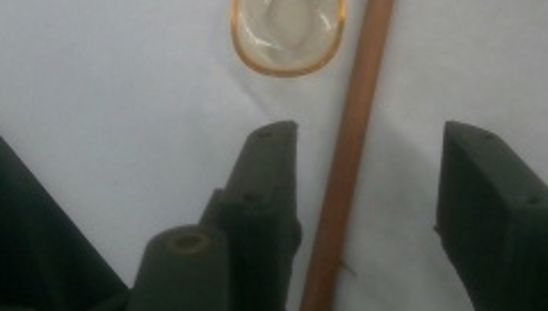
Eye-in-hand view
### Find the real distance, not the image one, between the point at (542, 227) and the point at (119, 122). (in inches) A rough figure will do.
Approx. 4 inches

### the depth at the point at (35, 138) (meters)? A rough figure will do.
Approx. 0.14 meters

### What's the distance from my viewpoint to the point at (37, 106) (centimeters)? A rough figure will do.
Approx. 14 centimeters

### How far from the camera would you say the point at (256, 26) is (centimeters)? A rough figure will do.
Approx. 13 centimeters

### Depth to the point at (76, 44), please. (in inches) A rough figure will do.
Approx. 5 inches

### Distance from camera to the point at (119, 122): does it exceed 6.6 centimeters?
Yes

